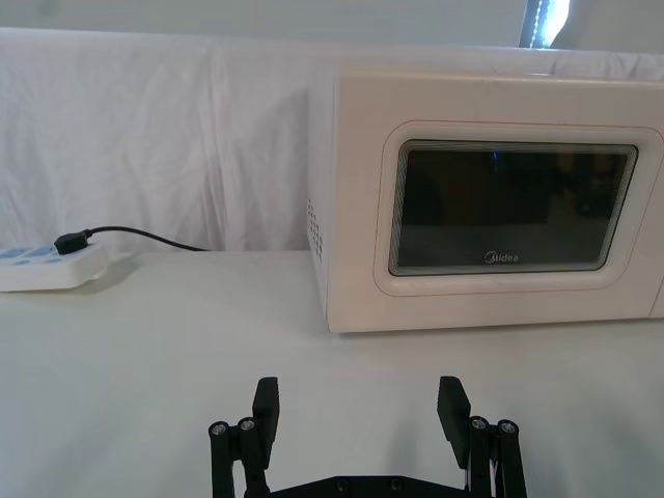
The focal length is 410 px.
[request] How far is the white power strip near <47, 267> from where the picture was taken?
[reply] 47.5 centimetres
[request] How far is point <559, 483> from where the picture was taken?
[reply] 26.5 centimetres
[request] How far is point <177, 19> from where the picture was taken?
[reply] 74.5 centimetres
